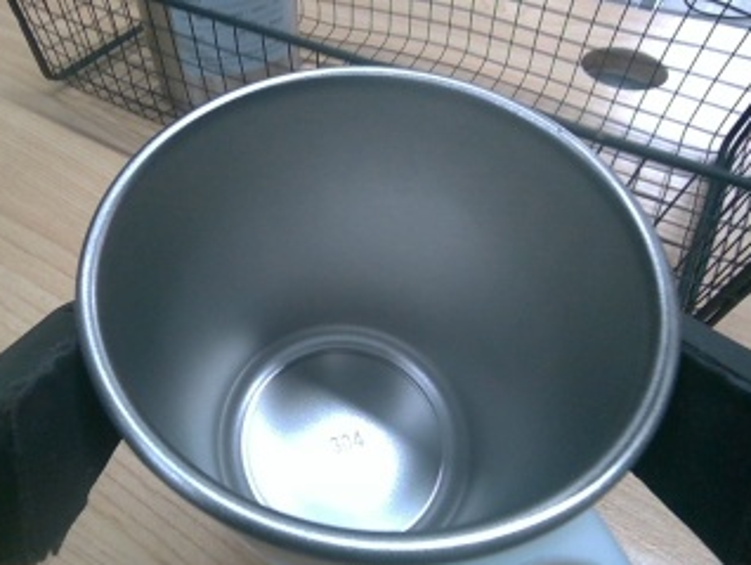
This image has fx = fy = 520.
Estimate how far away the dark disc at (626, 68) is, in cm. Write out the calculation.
Real size ≈ 5.1 cm
Endpoints: (582, 68), (667, 68)
Size in the image = 667 - 582 = 85 px
Depth = focal length · real size / size in the image = 520 · 5.1 / 85 = 31.2 cm
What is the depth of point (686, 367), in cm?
7.1
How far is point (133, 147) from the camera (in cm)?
28.9
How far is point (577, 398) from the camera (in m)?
0.084
